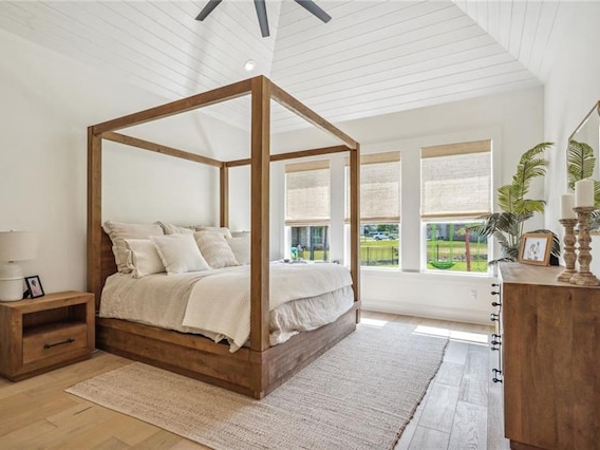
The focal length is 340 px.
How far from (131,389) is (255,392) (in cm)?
86

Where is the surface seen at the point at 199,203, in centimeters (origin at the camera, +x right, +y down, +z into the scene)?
(-134, -29, 448)

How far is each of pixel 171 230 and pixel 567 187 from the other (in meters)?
3.66

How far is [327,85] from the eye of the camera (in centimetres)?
430

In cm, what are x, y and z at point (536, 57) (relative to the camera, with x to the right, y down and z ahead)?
(225, -160, 322)

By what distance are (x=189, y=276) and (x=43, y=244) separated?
133cm

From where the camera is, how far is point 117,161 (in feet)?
11.5

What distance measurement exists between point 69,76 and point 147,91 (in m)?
0.81

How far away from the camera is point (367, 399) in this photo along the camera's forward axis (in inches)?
85.6

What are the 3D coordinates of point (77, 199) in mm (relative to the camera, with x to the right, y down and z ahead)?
(-2081, -242, 3143)

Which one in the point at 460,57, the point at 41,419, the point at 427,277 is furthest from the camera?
the point at 427,277

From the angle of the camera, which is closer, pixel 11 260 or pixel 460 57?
pixel 11 260

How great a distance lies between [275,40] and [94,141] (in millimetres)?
2245

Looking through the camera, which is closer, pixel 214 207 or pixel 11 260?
pixel 11 260

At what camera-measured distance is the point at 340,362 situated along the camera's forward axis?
278 cm

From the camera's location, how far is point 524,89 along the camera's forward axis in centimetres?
382

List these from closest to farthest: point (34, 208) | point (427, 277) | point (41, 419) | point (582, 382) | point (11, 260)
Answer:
point (582, 382), point (41, 419), point (11, 260), point (34, 208), point (427, 277)

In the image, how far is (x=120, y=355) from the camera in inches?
114

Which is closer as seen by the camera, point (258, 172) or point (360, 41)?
point (258, 172)

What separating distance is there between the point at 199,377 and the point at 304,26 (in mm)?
3509

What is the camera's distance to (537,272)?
2116 millimetres

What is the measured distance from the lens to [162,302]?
103 inches

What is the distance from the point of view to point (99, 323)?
3.02m
